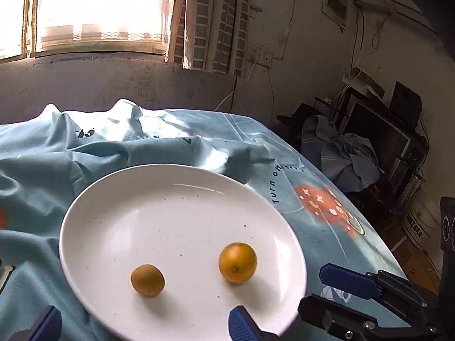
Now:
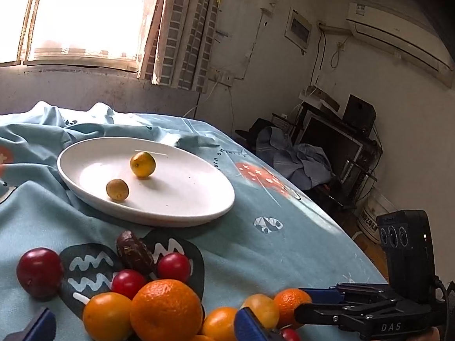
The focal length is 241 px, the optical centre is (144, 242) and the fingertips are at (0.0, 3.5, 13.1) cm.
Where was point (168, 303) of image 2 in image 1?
out of view
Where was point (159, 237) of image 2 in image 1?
out of view
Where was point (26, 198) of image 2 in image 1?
[24, 298]
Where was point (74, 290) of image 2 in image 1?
out of view
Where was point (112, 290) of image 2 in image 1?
out of view
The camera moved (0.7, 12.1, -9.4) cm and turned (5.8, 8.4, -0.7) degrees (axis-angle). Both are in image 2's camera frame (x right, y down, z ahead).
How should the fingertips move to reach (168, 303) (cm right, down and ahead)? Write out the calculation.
Match in image 1: out of view, so can't triangulate
Depth ≈ 13.7 cm
Right of the camera = (x - centre x) · depth / focal length = (168 - 144) · 13.7 / 241 = 1.4 cm
Down from the camera = (y - centre y) · depth / focal length = (303 - 242) · 13.7 / 241 = 3.5 cm
Offset = (right, down, depth) - fingertips = (1.4, 3.5, 13.7) - (0.0, 3.5, 13.1) = (1.4, 0.0, 0.6) cm
If I closed now, would that point be between the fingertips? maybe
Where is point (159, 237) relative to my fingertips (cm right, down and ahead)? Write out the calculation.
Match in image 1: out of view, so can't triangulate
Depth ≈ 25.0 cm
Right of the camera = (x - centre x) · depth / focal length = (159 - 144) · 25.0 / 241 = 1.6 cm
Down from the camera = (y - centre y) · depth / focal length = (237 - 242) · 25.0 / 241 = -0.5 cm
Offset = (right, down, depth) - fingertips = (1.6, -0.5, 25.0) - (0.0, 3.5, 13.1) = (1.6, -4.0, 11.9) cm
If I closed now, would that point be between the fingertips? no
